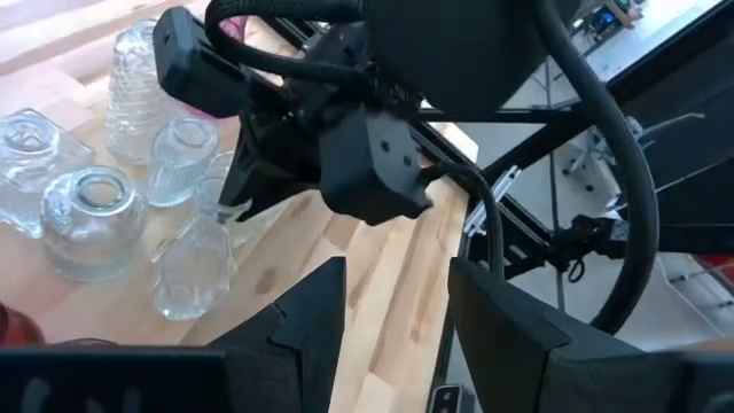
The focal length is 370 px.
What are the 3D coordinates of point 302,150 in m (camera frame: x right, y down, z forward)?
(-0.039, -0.034, 0.214)

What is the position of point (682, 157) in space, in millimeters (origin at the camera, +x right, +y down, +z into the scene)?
(2611, -432, 3056)

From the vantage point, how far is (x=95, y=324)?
10.92 inches

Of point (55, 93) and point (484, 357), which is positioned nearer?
point (484, 357)

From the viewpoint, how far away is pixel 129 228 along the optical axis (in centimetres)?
25.0

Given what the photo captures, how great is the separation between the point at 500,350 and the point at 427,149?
0.674 meters

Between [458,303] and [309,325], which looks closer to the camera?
[309,325]

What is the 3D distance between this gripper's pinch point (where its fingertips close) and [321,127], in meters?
0.109

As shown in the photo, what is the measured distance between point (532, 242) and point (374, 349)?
48.2 cm

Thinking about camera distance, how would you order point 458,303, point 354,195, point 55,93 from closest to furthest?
point 458,303
point 354,195
point 55,93

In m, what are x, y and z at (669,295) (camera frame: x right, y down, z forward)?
(2.977, 0.851, 3.644)

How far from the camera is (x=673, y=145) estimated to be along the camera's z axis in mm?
3098

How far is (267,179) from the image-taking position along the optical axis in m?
0.231

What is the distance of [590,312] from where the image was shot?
8.594 ft

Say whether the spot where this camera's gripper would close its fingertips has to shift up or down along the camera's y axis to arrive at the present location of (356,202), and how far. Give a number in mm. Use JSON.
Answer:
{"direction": "up", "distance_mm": 22}

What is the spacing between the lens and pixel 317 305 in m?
0.073

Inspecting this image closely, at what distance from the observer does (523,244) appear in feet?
2.596

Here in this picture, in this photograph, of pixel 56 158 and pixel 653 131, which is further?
pixel 653 131

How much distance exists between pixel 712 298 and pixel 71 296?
5.108 meters

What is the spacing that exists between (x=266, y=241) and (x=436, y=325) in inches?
10.64

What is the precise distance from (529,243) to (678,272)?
4.179 m

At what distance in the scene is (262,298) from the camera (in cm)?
40.7

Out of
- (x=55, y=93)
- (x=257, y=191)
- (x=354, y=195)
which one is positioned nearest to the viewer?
(x=354, y=195)

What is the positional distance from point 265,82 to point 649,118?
4.092 meters

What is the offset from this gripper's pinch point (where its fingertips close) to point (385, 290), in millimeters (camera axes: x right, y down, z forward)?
(13, 93, 404)

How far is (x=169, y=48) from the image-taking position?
153 millimetres

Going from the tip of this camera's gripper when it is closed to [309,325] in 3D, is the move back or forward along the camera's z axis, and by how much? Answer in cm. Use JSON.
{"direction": "back", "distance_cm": 4.4}
